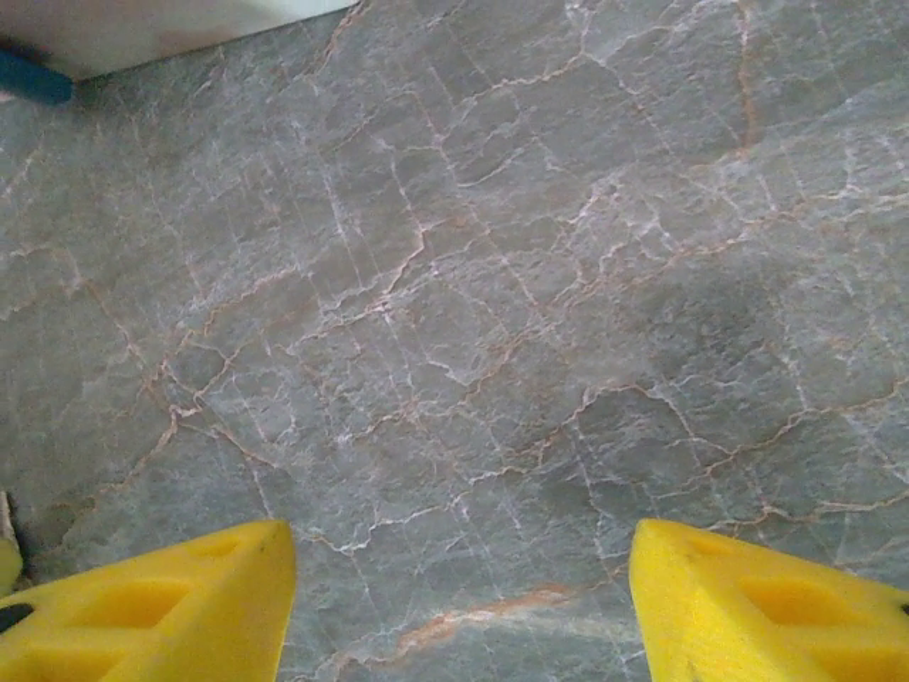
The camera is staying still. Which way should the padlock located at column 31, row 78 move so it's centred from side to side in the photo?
right
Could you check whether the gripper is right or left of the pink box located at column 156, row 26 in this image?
right
